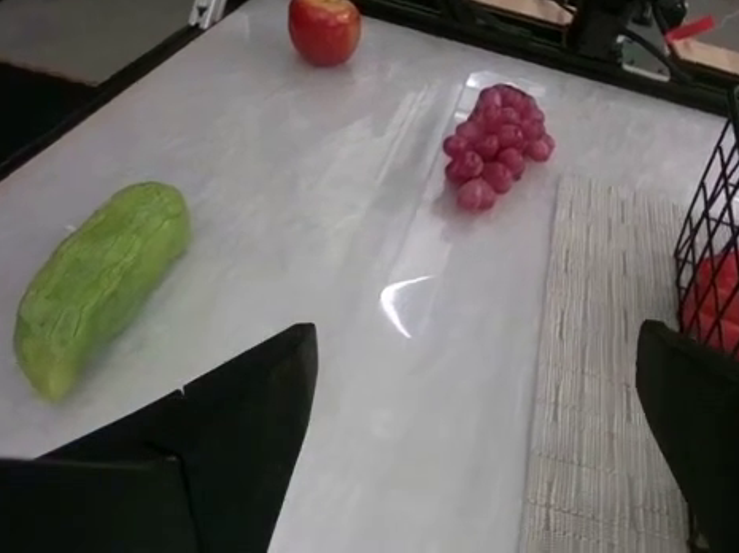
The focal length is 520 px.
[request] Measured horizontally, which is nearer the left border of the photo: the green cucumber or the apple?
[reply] The green cucumber.
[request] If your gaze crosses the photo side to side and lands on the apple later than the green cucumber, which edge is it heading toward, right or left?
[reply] Right.
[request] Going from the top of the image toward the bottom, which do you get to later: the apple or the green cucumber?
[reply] The green cucumber.
